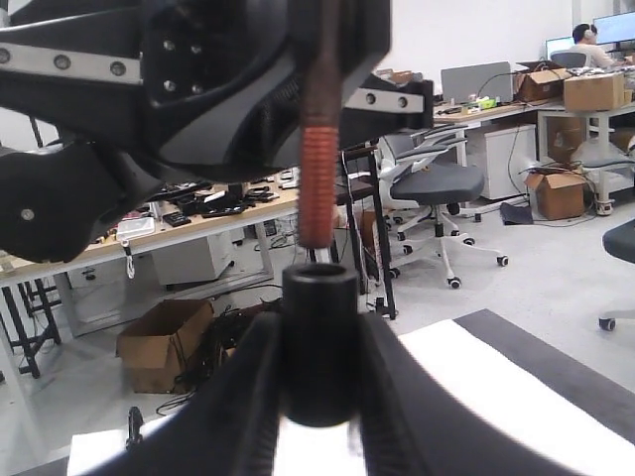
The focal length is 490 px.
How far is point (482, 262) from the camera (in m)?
2.76
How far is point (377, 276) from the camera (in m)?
2.65
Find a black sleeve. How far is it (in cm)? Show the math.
Location: (320, 346)
Edges: (320, 263), (320, 426)
Span in pixels = 426 − 263 = 163 px
True span ≈ 3.5 cm
Distance = focal length × true span / span in pixels = 490 × 3.5 / 163 = 10.5 cm
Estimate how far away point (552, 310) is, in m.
2.15
